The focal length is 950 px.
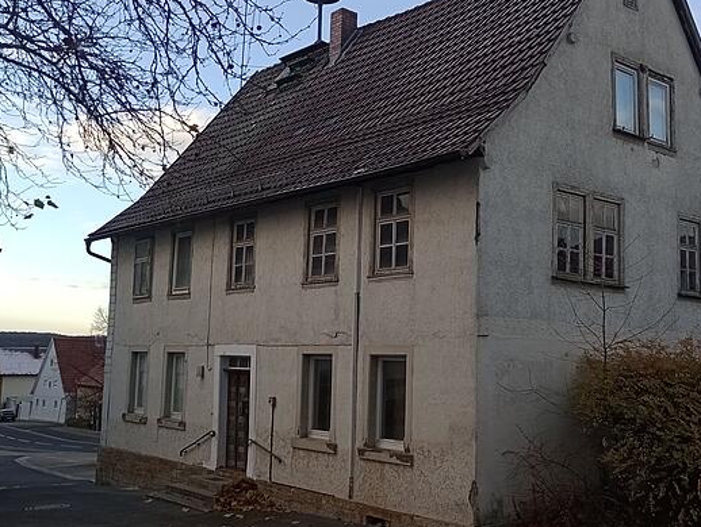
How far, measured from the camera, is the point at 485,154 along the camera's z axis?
43.3 ft

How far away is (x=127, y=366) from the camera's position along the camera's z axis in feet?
72.8

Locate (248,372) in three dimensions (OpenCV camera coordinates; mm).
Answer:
(-1915, 2045, 17933)

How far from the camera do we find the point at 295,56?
22.5 metres

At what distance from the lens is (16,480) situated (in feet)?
85.3

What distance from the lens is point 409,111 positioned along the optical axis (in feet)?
51.4

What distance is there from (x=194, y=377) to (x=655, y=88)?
34.3 ft

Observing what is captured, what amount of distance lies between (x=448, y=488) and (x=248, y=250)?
700 centimetres

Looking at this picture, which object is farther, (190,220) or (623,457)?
(190,220)

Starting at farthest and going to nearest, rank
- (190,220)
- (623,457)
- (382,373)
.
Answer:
(190,220)
(382,373)
(623,457)

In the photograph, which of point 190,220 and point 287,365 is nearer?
point 287,365

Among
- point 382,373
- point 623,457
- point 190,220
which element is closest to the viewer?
point 623,457

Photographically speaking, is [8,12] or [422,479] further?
[422,479]

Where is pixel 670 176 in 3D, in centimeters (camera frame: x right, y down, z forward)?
(557, -152, 1631)

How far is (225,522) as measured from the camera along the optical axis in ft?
50.6

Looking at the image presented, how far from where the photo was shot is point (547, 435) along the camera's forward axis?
44.8ft

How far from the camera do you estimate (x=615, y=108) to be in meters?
15.4

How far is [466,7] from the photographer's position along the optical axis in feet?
58.1

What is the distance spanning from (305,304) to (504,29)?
5.73 meters

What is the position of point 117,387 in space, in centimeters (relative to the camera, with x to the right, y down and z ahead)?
(-546, 290, 2248)

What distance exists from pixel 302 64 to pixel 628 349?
1152 centimetres

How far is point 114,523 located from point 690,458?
9048mm

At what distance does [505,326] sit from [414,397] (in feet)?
5.63
